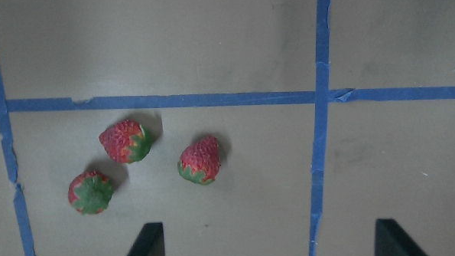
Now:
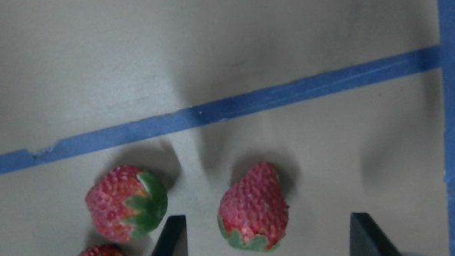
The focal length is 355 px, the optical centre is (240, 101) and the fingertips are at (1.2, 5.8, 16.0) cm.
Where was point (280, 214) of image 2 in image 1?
[215, 164]
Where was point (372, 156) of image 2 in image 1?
[272, 146]
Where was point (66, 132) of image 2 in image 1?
[99, 93]
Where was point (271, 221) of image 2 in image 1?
[209, 165]
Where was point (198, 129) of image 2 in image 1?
[179, 109]
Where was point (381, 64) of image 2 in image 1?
[285, 94]
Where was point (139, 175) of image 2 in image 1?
[140, 125]
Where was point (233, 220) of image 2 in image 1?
[188, 160]
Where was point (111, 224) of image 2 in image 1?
[119, 147]
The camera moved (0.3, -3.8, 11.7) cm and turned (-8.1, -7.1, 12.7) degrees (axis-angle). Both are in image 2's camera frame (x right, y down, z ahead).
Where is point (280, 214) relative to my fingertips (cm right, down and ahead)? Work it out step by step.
Match in image 1: (215, 164)
Lens distortion: small
With the camera's turn undone = (215, 164) rotated by (8.1, 7.1, -12.7) degrees = (268, 113)
Disparity in y = 113 - 214 = -101 px
Pixels from centre = 113 - 101 = 12 px
Depth = (focal length * move down - pixels from centre * move ahead) / disparity = (355 * (-3.8) - 12 * 11.7) / (-101) = (-1349 - 140.4) / (-101) = -1489.4 / (-101) = 14.7 cm
Right of the camera = (x - centre x) * depth / focal length = (280 - 240) * 14.7 / 355 = 1.7 cm
Down from the camera = (y - centre y) * depth / focal length = (214 - 101) * 14.7 / 355 = 4.7 cm
From the fingertips = (right, down, depth) - fingertips = (1.7, 4.7, 14.7) - (1.2, 5.8, 16.0) = (0.5, -1.1, -1.3) cm
If I closed now, would that point be between the fingertips? maybe
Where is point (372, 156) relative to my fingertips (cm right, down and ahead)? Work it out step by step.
Match in image 1: (272, 146)
Lens distortion: small
With the camera's turn undone = (272, 146) rotated by (8.1, 7.1, -12.7) degrees = (320, 83)
Disparity in y = 83 - 156 = -73 px
Pixels from centre = 83 - 101 = -18 px
Depth = (focal length * move down - pixels from centre * move ahead) / disparity = (355 * (-3.8) - (-18) * 11.7) / (-73) = (-1349 - (-210.6)) / (-73) = -1138.4 / (-73) = 15.6 cm
Right of the camera = (x - centre x) * depth / focal length = (372 - 240) * 15.6 / 355 = 5.8 cm
Down from the camera = (y - centre y) * depth / focal length = (156 - 101) * 15.6 / 355 = 2.4 cm
From the fingertips = (right, down, depth) - fingertips = (5.8, 2.4, 15.6) - (1.2, 5.8, 16.0) = (4.6, -3.4, -0.4) cm
If I closed now, would that point be between the fingertips? no
